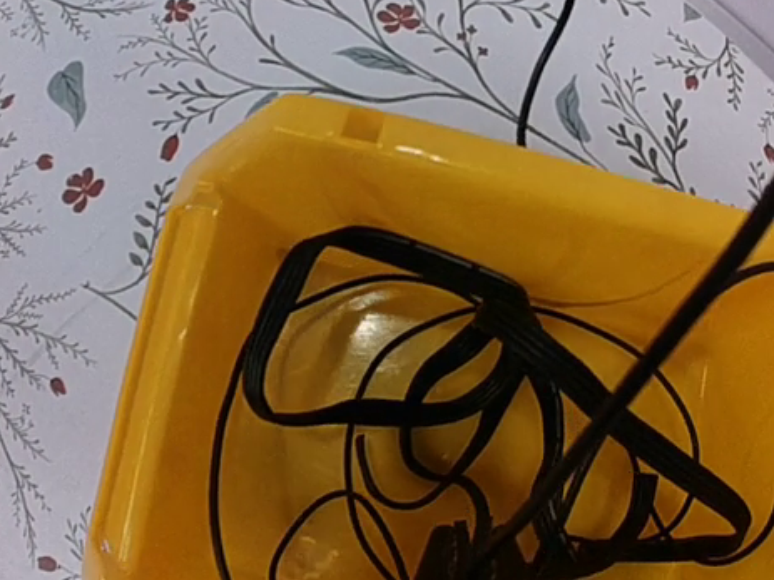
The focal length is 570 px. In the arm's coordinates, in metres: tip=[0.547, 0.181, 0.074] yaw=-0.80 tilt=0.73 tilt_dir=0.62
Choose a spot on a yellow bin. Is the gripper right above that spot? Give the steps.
Yellow bin: pixel (609, 249)
Going straight down, the gripper lands at: (444, 498)
Gap right in the image ~ 0.031 m
Gap up in the image ~ 0.056 m
Image right, in the arm's axes = (cos(yaw), sin(yaw)) = (cos(-0.80), sin(-0.80)) = (0.697, -0.717)
Image up, in the arm's axes = (-sin(yaw), cos(yaw)) = (0.717, 0.697)
Move = gap right * image right + gap up * image up = 0.031 * (0.697, -0.717) + 0.056 * (0.717, 0.697) = (0.062, 0.017) m
Goal = tip + move = (0.547, 0.181) + (0.062, 0.017) = (0.609, 0.198) m
Length of the move = sqrt(0.062**2 + 0.017**2) = 0.064 m
Lined up (within 0.02 m)? 0.064 >= 0.02, so no
